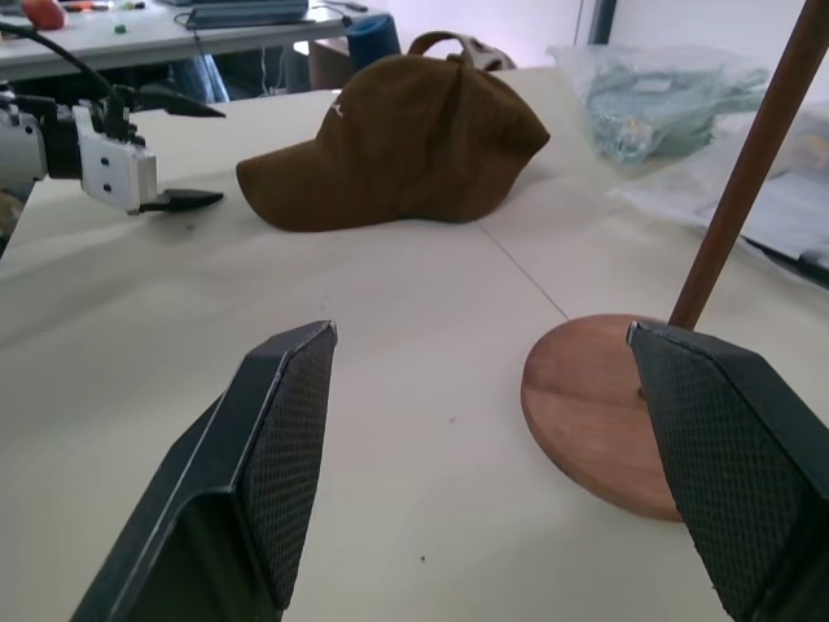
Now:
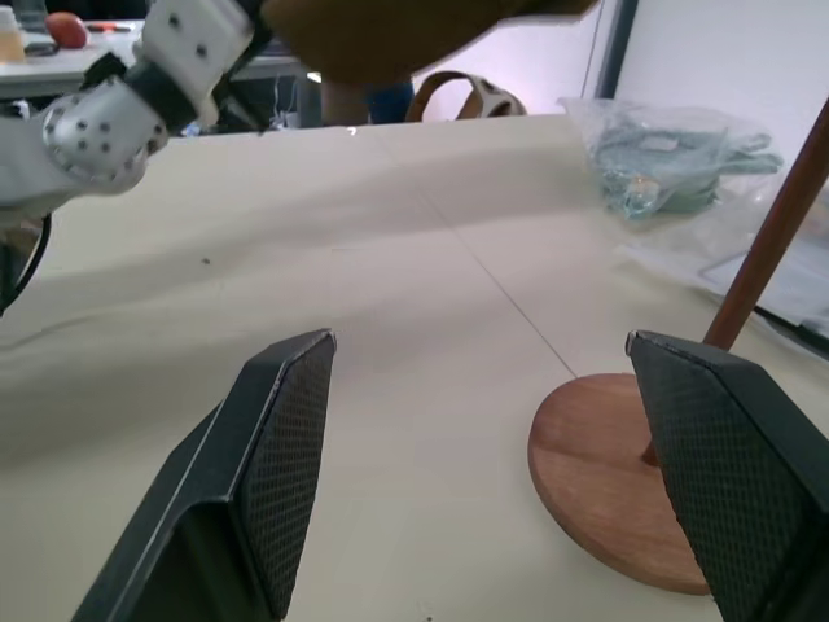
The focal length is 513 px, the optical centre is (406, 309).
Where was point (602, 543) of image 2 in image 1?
[597, 477]
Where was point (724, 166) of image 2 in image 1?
[720, 102]
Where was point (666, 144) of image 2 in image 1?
[659, 85]
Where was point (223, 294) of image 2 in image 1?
[211, 259]
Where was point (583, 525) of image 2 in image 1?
[577, 461]
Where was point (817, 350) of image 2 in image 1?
[818, 281]
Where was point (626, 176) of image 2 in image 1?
[618, 120]
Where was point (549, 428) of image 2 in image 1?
[542, 370]
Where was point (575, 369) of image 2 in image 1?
[567, 311]
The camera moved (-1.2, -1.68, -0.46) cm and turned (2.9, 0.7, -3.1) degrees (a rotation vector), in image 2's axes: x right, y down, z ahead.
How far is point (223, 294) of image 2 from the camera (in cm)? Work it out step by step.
Same point in image 1: (211, 259)
Lens distortion: small
Corrected for the turn = (211, 259) rotated by (-2.9, -0.7, 3.1) degrees = (207, 274)
Disparity in y = 274 - 294 = -20 px
Pixels from centre = 274 - 309 = -35 px
Depth = (focal length * move down - pixels from centre * move ahead) / disparity = (513 * (-1.68) - (-35) * (-0.46)) / (-20) = (-861.84 - 16.1) / (-20) = -877.94 / (-20) = 43.9 cm
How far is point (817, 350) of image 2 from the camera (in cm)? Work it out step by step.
Same point in image 1: (818, 281)
Lens distortion: too large to triangulate
Estimated depth ~ 35.9 cm
